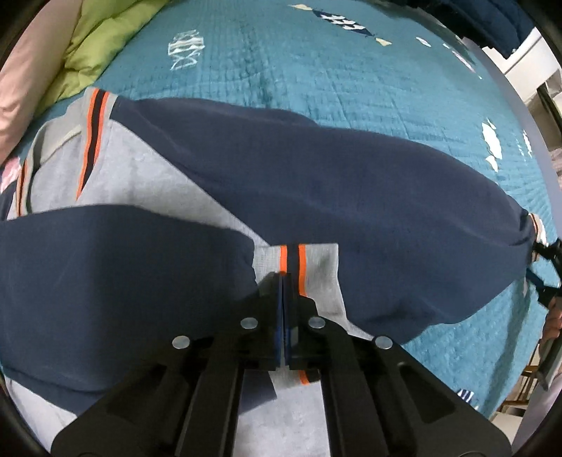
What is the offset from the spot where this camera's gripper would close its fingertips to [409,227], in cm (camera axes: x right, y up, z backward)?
(9.0, 3.5, -0.3)

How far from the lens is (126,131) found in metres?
0.117

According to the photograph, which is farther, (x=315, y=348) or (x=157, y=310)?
(x=157, y=310)

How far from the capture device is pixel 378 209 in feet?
0.432

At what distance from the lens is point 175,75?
14.7 centimetres

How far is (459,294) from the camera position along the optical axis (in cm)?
13.0

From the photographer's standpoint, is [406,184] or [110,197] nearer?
[110,197]

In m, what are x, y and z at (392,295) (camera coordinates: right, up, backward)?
(0.074, -0.046, -0.125)

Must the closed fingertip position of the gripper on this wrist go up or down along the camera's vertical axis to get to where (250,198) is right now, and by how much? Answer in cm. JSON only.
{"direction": "up", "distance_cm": 5.1}

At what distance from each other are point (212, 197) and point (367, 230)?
96 millimetres

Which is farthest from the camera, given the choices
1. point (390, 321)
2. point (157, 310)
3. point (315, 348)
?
point (390, 321)

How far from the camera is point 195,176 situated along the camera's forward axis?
122 millimetres

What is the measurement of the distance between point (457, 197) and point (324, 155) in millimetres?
138

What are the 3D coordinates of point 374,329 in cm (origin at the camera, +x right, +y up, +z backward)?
(6.1, -6.6, -11.9)

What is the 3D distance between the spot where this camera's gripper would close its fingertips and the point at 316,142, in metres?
0.092

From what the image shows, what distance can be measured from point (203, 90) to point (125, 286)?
0.157m

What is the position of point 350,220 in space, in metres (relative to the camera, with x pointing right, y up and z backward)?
(0.042, 0.004, -0.127)

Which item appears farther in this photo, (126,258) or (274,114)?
(274,114)

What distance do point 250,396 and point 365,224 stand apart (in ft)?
0.412

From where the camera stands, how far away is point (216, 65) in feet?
0.509

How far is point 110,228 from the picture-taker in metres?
0.101

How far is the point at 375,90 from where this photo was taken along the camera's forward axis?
177 mm

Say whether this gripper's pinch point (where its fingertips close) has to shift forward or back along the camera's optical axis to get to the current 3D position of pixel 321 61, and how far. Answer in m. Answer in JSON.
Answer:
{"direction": "forward", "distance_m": 0.046}

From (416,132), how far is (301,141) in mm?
137

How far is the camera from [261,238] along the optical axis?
121 mm

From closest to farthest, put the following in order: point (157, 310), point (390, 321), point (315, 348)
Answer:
point (315, 348), point (157, 310), point (390, 321)
